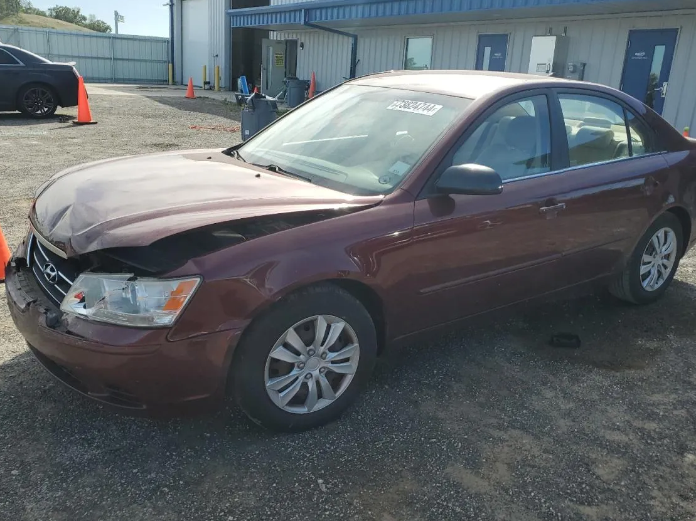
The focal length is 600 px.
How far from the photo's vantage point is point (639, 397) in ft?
10.5

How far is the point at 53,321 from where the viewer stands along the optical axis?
2461mm

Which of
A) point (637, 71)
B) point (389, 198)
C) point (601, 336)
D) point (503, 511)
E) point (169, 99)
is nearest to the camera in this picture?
point (503, 511)

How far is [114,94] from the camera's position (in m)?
21.8

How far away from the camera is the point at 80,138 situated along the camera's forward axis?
11082 mm

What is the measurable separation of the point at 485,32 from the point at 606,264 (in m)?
13.2

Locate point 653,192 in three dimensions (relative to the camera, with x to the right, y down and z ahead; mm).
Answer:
(2069, -460, 4002)

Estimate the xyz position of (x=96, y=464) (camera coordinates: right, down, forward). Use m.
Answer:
(-1.05, 0.86, 2.53)

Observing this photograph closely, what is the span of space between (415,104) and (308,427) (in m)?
1.85

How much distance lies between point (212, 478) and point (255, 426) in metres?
0.36

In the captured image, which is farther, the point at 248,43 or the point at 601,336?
the point at 248,43

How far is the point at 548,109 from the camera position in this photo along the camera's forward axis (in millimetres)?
3521

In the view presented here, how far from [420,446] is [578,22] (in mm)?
13296

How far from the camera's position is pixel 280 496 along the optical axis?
93.9 inches

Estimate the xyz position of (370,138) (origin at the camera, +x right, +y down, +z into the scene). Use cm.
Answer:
(12, -67, 327)

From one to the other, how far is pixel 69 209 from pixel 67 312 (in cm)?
56

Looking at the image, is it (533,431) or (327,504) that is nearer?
(327,504)

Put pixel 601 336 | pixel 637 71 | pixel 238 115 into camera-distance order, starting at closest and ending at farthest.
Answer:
pixel 601 336 < pixel 637 71 < pixel 238 115

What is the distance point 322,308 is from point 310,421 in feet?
1.81

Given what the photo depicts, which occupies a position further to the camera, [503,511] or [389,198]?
[389,198]

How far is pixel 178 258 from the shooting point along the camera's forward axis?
7.73 feet

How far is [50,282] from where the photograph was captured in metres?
2.70

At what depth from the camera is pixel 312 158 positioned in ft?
10.9
